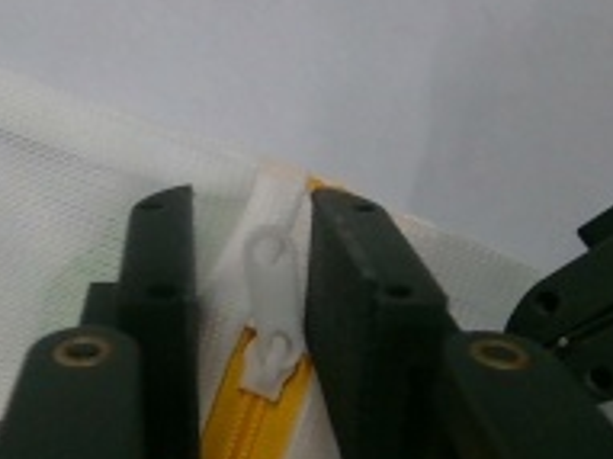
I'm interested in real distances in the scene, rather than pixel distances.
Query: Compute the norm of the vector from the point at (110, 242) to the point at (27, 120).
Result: 2.7 cm
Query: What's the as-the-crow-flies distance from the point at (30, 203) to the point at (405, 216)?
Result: 6.3 cm
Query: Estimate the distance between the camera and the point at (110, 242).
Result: 10.8 cm
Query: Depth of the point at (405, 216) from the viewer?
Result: 12.3 cm
